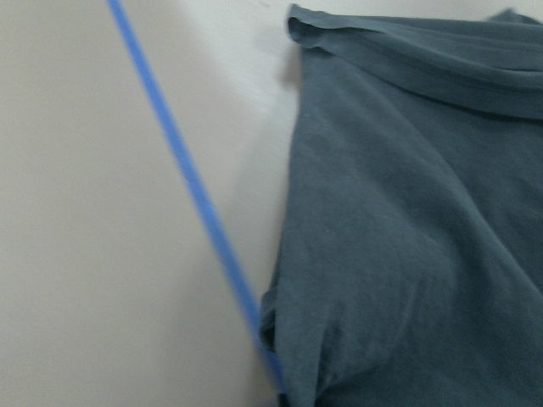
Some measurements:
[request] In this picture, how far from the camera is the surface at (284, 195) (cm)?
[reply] About 25.3 cm
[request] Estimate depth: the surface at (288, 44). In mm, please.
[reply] About 323 mm
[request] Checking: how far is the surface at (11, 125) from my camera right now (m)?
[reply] About 0.277 m
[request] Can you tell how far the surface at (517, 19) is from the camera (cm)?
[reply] About 34.7 cm
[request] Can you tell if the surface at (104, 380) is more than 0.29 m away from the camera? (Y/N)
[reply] N
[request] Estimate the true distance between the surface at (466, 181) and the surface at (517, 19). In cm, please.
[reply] About 19.5 cm
